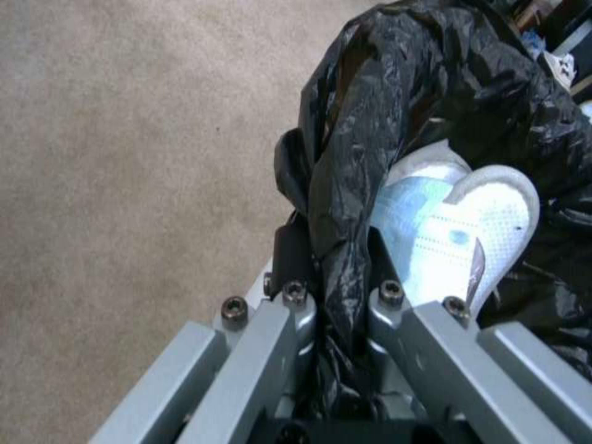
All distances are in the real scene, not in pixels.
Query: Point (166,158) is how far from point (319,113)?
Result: 50.3 centimetres.
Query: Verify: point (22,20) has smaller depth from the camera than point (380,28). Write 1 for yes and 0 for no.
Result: 0
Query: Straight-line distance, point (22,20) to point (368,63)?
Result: 68.8 centimetres.
